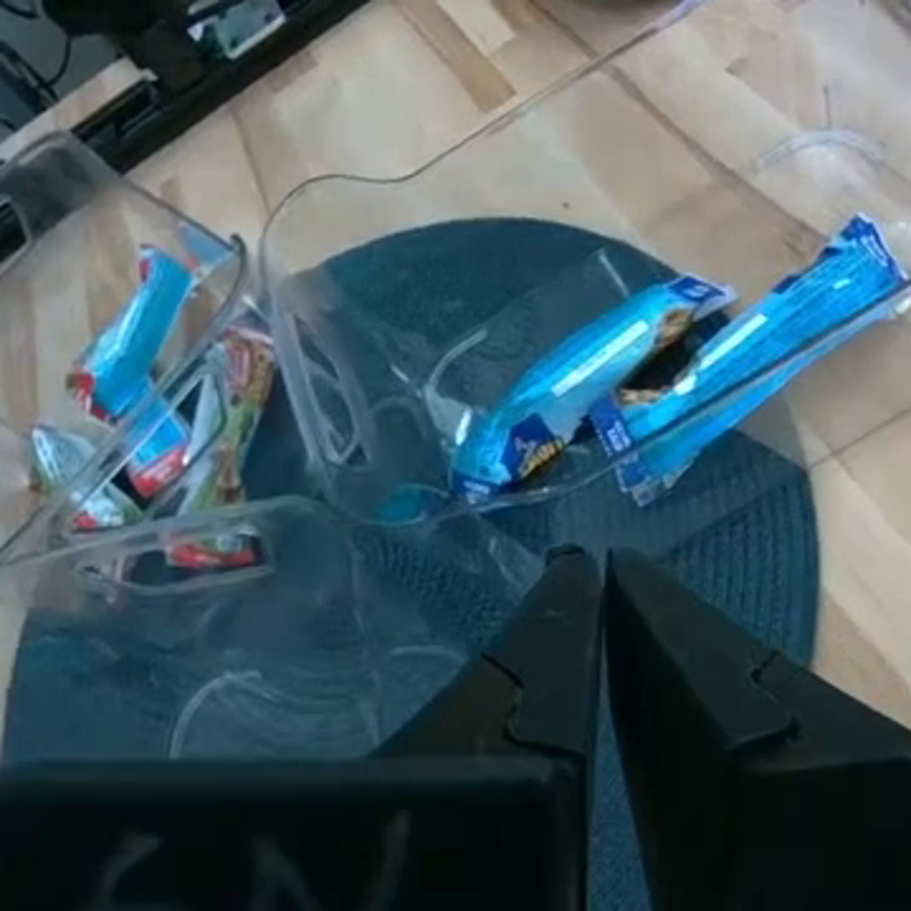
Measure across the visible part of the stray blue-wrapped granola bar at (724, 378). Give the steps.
Physical size ≈ 12.8 cm
Opposite edges: (618, 454), (895, 258)
Apparent size = sqrt((895 - 618)^2 + (454 - 258)^2) = 339 px
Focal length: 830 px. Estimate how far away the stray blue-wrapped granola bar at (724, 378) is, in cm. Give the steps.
Distance = focal length * physical size / apparent size = 830 * 12.8 / 339 = 31.3 cm
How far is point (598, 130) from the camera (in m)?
0.433
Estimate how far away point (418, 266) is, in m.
0.429
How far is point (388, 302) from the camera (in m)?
0.426
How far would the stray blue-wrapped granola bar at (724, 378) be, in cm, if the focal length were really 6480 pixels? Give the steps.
Distance = focal length * physical size / apparent size = 6480 * 12.8 / 339 = 244.7 cm
